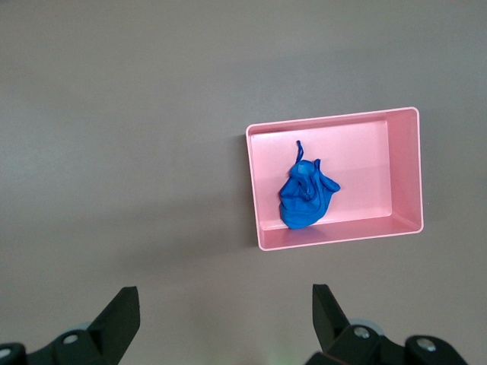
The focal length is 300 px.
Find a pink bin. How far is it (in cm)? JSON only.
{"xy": [402, 175], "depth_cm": 59.9}
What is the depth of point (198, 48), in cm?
61.1
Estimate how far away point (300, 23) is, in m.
0.606
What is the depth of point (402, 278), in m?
0.681
